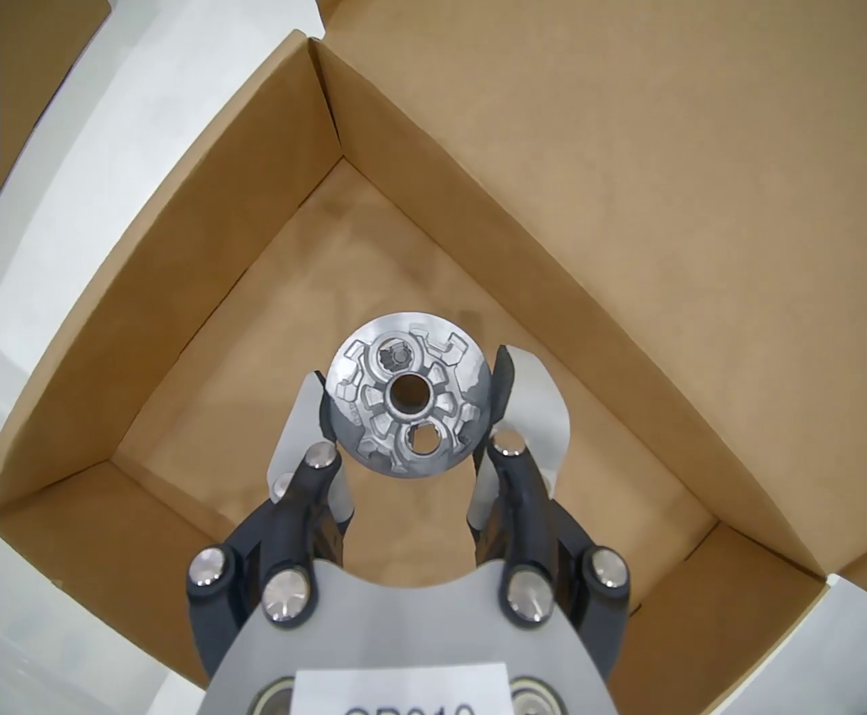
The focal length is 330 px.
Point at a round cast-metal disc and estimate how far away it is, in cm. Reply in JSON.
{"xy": [410, 402], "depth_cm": 11.3}
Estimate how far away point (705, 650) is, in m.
0.160
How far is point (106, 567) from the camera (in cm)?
13.2
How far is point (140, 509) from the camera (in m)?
0.163
